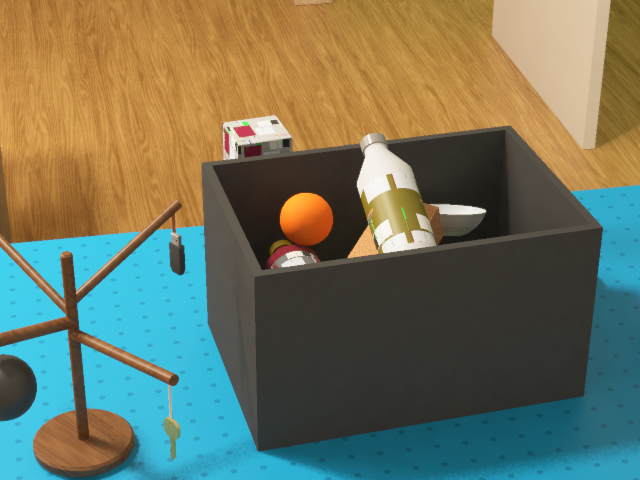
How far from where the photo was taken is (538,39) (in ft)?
13.647

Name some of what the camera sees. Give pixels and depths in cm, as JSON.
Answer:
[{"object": "key", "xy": [173, 434], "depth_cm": 143.5}]

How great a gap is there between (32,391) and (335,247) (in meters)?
0.466

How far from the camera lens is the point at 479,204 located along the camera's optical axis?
1.814 metres

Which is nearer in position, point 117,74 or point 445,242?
point 445,242

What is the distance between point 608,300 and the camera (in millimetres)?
1852

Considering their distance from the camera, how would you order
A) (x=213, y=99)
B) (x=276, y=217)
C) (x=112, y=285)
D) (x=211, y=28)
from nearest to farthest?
(x=276, y=217), (x=112, y=285), (x=213, y=99), (x=211, y=28)

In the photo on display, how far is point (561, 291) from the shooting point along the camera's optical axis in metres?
1.592

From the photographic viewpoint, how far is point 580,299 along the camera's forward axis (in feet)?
5.266

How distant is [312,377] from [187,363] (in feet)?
0.741

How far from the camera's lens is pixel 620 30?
182.41 inches

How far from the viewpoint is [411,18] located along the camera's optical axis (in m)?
4.714

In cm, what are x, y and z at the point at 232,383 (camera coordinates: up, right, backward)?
(-16.4, -10.0, -168.5)

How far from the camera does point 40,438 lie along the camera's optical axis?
1581mm

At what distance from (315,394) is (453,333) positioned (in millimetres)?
161

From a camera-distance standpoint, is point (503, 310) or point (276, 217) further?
point (276, 217)

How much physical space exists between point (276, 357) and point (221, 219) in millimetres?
177

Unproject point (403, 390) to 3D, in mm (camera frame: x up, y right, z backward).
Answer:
(-163, 90, -1599)
